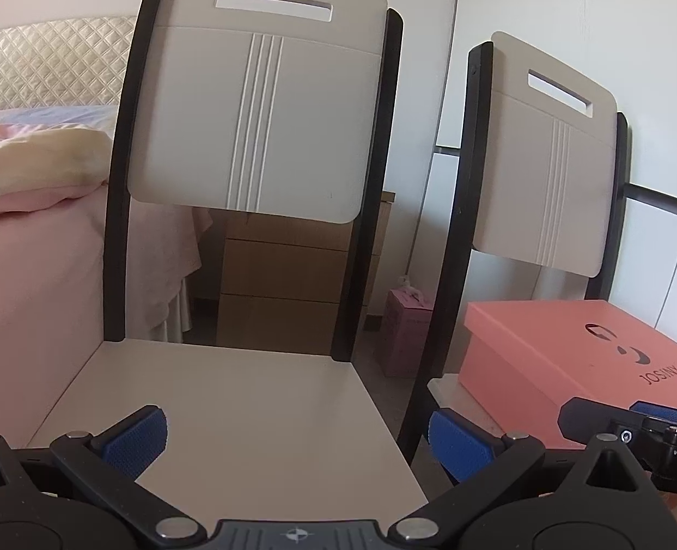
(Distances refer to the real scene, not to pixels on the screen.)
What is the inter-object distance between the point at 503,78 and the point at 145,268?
0.643 meters

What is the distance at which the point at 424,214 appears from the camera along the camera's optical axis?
1.477 m

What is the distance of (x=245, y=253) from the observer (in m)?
0.971

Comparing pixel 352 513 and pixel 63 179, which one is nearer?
pixel 352 513

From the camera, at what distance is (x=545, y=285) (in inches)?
32.14

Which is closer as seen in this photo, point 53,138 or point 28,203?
point 28,203

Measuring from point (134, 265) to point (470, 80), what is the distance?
22.35 inches

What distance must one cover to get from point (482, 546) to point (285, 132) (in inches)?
19.05

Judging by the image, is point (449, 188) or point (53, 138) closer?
point (53, 138)

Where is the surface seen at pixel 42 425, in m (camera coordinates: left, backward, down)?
(0.273, -0.285, 0.135)

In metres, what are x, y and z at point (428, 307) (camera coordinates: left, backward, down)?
(-0.288, -1.271, 0.101)

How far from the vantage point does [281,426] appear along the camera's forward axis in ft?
1.263

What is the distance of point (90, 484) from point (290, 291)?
0.976 m

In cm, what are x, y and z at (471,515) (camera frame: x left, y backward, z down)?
(-2.5, -6.1, 4.2)

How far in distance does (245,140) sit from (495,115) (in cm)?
34.0

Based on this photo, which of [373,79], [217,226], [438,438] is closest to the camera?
[438,438]

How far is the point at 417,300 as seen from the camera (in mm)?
1310

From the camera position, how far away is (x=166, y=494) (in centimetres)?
26.3

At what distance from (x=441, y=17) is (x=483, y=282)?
40.02 inches

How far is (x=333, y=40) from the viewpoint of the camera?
45.9cm

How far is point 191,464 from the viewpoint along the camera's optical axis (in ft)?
0.989

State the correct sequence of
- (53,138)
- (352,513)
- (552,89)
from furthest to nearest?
(552,89)
(53,138)
(352,513)

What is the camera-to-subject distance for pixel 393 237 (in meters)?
1.506
